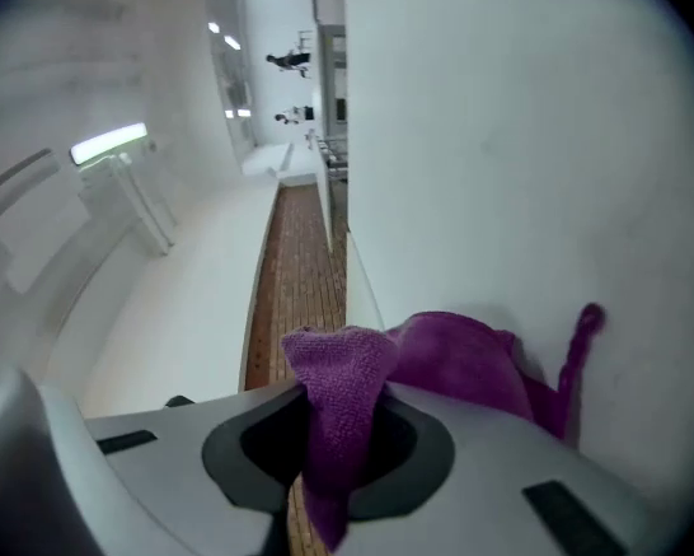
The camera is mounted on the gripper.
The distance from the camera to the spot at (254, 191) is 2.8 m.
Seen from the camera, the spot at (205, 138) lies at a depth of 2.3 m.
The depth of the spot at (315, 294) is 1.6 m.
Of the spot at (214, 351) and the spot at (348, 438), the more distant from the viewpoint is the spot at (214, 351).
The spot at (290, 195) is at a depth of 3.0 m.
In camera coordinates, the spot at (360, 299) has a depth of 0.5 m.
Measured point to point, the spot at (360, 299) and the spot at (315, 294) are 1.1 m apart.
